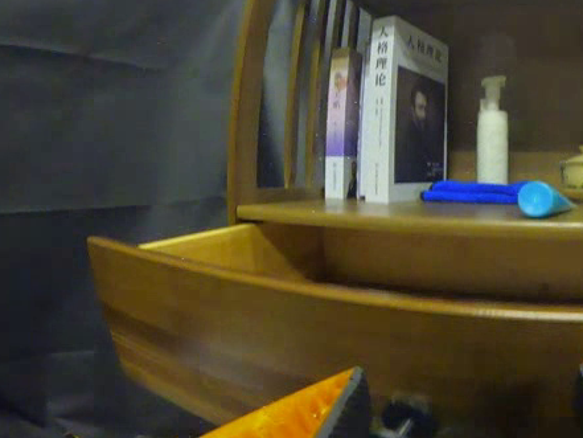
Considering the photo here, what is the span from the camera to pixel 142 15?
939mm

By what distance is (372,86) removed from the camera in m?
0.52

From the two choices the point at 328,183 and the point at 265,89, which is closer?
the point at 328,183

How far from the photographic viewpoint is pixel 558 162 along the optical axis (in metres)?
0.57

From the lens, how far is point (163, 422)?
3.516 ft

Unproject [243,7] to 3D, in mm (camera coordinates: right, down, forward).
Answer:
(-194, -683, 1139)

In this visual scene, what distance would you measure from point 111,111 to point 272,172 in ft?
1.62

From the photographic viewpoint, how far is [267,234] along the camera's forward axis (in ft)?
1.59

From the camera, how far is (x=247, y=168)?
48.2cm

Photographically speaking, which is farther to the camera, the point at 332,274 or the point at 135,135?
the point at 135,135

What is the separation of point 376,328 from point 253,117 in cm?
35.0

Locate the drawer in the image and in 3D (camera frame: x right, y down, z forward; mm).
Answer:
(521, 339), at (88, 58, 151)

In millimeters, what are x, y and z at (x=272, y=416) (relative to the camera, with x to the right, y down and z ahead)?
(-11, 69, 125)

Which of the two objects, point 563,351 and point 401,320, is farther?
point 401,320

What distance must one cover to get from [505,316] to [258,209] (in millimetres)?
335

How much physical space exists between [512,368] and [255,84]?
1.380 feet

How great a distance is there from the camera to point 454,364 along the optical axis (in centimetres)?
17.2

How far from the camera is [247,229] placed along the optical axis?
1.520ft
